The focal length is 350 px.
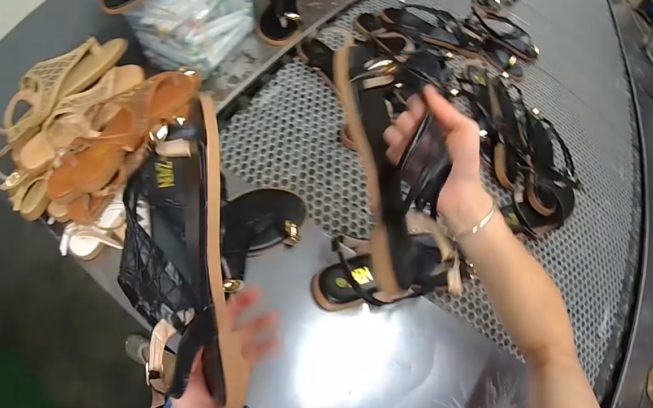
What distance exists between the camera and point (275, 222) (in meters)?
0.436

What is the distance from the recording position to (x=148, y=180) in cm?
37.5

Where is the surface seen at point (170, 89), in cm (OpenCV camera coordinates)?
(-21.8, -17.0, 44.1)

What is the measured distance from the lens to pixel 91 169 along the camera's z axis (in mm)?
354

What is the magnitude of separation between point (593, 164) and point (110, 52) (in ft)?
3.132

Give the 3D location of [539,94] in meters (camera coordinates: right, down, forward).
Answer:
(0.502, -0.272, 0.681)

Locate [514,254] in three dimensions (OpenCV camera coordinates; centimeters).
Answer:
(18.6, 4.4, 30.3)

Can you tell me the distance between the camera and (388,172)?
31.7 cm

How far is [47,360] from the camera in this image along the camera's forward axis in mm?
896

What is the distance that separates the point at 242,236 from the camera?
0.419m

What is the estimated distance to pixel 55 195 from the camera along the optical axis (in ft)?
1.179

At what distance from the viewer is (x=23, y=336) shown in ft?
3.062

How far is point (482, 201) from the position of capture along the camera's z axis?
11.58 inches

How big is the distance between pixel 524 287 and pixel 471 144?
150 mm
